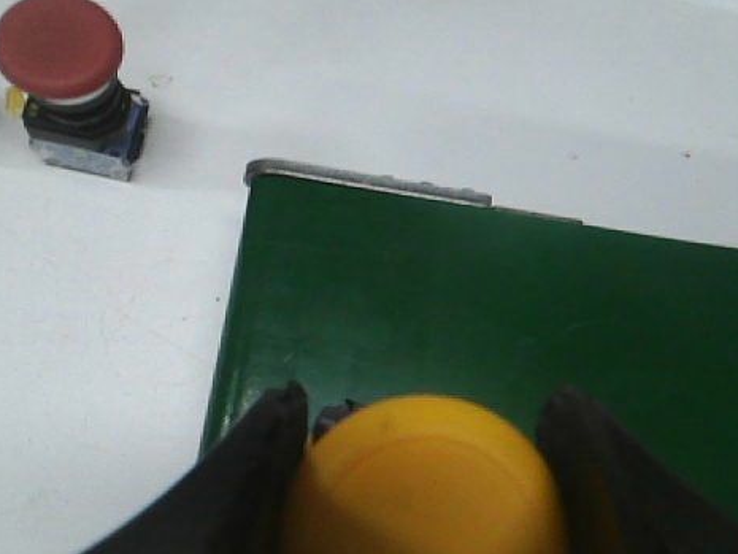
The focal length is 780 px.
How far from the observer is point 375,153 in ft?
1.105

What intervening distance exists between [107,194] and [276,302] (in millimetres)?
112

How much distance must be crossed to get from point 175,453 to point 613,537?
23.9 cm

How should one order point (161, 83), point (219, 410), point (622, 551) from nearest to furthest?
point (622, 551), point (219, 410), point (161, 83)

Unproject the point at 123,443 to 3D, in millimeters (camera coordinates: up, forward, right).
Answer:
(-60, 293, -89)

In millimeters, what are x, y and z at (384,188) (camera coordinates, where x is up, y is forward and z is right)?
(29, 257, 5)

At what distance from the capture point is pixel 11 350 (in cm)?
29.7

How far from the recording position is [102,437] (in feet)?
0.962

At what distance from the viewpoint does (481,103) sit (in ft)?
1.149

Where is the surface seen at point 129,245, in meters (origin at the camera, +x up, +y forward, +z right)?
(0.012, 0.312, -0.093)

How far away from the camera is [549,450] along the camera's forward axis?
104 mm

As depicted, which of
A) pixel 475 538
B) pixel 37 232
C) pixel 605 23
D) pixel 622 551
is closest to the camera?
pixel 622 551

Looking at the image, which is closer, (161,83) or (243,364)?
(243,364)

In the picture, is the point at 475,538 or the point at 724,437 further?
the point at 724,437

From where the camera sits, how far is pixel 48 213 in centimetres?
31.1

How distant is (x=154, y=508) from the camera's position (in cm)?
8.1

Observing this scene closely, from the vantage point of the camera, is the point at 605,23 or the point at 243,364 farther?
the point at 605,23

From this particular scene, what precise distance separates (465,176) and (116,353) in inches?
6.24

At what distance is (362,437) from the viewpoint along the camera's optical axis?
111 mm

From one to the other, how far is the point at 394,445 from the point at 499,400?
5.54 inches

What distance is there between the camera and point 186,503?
0.081 m

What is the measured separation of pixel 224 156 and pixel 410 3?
11.4cm

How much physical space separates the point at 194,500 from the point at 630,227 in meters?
0.297
